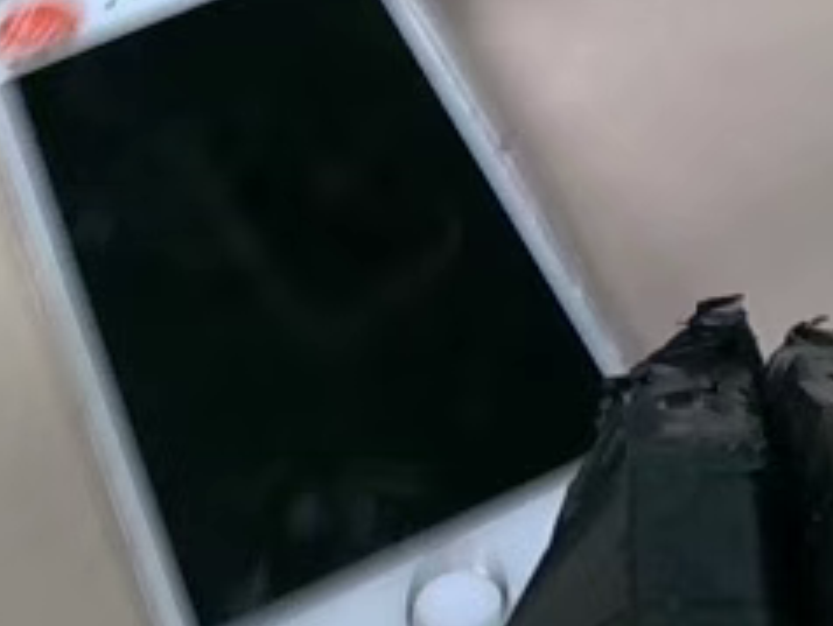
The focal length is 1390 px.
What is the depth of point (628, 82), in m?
0.181
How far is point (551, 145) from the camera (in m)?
0.176
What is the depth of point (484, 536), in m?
0.148
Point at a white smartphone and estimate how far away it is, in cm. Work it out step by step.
Location: (362, 236)
Edge pixels: (85, 406), (553, 240)
Span in the image = √((553 − 85)² + (406 − 240)²) = 497 px
Actual span ≈ 5.7 cm
Depth = focal length × actual span ÷ span in the image = 1390 × 5.7 ÷ 497 = 15.9 cm
